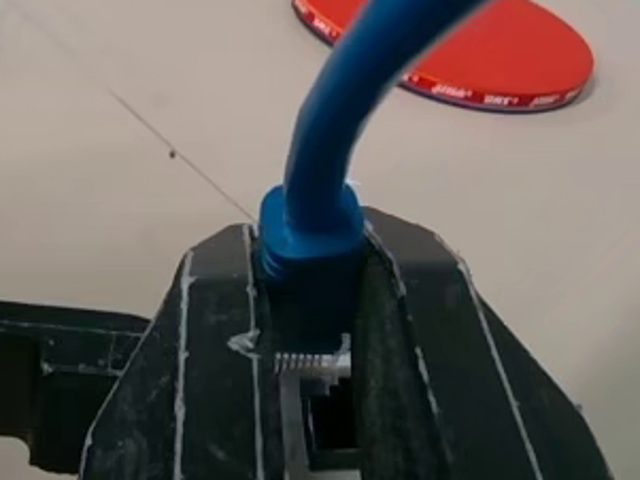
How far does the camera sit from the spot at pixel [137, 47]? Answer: 358 millimetres
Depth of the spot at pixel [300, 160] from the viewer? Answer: 73 millimetres
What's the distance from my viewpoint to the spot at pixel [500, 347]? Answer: 73 millimetres
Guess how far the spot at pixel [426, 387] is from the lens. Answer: 67 millimetres
